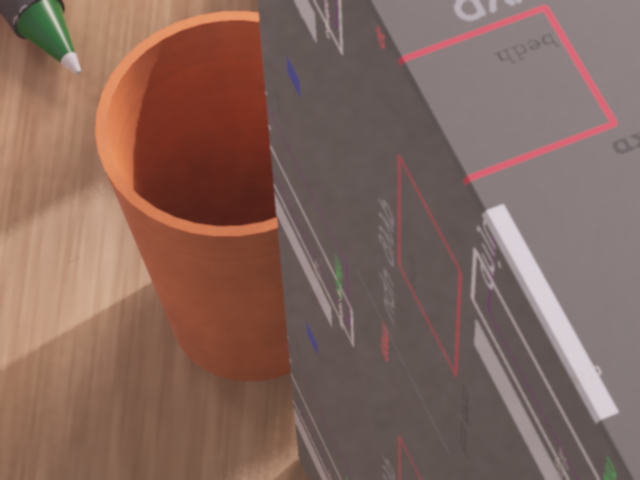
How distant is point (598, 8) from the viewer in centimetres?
37.9

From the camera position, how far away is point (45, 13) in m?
0.728

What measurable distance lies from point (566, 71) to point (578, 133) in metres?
0.013

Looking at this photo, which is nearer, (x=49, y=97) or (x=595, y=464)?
(x=595, y=464)

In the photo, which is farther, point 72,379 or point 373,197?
point 72,379

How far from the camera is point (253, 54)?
2.061ft

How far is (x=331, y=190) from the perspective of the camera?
0.469 m

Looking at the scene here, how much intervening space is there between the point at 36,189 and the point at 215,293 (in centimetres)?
11.8

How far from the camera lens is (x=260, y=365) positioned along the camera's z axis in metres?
0.663

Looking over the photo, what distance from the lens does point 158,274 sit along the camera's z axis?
2.053ft

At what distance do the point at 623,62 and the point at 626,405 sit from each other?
2.52 inches

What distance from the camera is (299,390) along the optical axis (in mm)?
611

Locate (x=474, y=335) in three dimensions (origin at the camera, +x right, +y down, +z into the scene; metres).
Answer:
(0.027, 0.017, 0.393)

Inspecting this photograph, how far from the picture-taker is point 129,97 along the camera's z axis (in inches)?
24.27

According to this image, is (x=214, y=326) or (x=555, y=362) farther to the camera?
(x=214, y=326)

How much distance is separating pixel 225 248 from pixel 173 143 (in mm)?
69

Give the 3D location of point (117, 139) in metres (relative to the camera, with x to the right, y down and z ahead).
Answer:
(-0.055, -0.028, 0.613)
